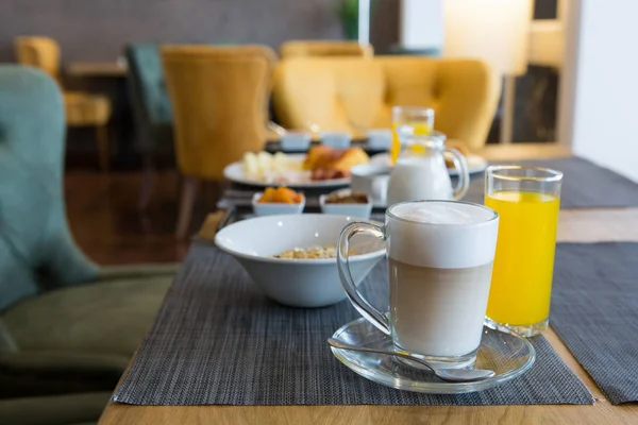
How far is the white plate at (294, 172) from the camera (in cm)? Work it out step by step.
Endpoints: (223, 175), (349, 178)
Actual size ≈ 23.3 cm
Size in pixels = sqrt((349 - 223)^2 + (178 - 175)^2) = 126 px
Focal length ≈ 710 px
Distance = focal length * actual size / size in pixels = 710 * 23.3 / 126 = 131.3 cm
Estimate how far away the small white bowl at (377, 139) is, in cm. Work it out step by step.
Endpoints: (367, 139), (391, 139)
Actual size ≈ 6.0 cm
Size in pixels = 391 - 367 = 24 px
Distance = focal length * actual size / size in pixels = 710 * 6.0 / 24 = 177.5 cm
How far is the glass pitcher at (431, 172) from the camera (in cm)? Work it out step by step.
Endpoints: (389, 176), (469, 176)
Actual size ≈ 11.1 cm
Size in pixels = 469 - 389 = 80 px
Distance = focal length * actual size / size in pixels = 710 * 11.1 / 80 = 98.5 cm
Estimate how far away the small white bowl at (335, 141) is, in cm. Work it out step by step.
Endpoints: (320, 140), (351, 140)
Actual size ≈ 7.6 cm
Size in pixels = 351 - 320 = 31 px
Distance = focal length * actual size / size in pixels = 710 * 7.6 / 31 = 174.1 cm
